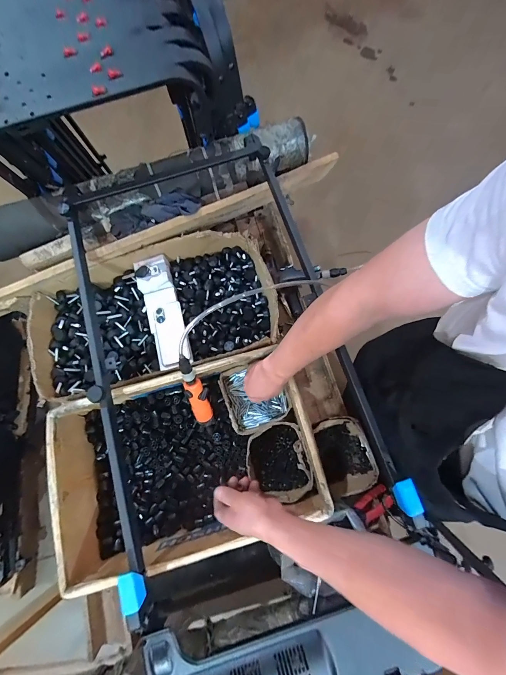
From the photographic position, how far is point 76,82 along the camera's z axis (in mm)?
583

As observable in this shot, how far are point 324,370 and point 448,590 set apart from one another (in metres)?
0.52

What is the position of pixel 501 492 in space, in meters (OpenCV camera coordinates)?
(0.268, 0.167, 0.316)

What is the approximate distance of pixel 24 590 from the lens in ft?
4.00

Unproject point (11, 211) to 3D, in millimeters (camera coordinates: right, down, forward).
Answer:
(-608, -317, 737)

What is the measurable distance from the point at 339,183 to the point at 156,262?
0.82 meters

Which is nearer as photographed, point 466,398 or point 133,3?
point 466,398

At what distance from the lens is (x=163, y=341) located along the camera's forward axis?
0.74 meters

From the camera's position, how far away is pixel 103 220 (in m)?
0.76

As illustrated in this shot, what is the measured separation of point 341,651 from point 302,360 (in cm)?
45.1

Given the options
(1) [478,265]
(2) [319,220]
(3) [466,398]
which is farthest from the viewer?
(2) [319,220]

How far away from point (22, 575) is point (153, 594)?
97.4cm

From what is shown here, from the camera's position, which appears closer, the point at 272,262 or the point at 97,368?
the point at 97,368

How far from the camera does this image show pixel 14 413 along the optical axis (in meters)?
1.28

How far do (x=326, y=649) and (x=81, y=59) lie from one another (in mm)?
1168

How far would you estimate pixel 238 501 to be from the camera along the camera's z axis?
52.2 cm

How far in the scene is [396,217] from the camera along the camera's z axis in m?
1.16

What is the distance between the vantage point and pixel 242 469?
0.71 metres

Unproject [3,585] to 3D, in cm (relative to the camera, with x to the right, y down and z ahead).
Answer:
(-99.6, 99.0, 116.9)

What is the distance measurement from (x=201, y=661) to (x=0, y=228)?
1.01 m

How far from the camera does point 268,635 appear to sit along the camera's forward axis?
18.31 inches

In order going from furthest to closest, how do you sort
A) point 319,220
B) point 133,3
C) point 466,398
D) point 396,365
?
point 319,220, point 133,3, point 396,365, point 466,398

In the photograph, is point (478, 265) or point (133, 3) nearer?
point (478, 265)
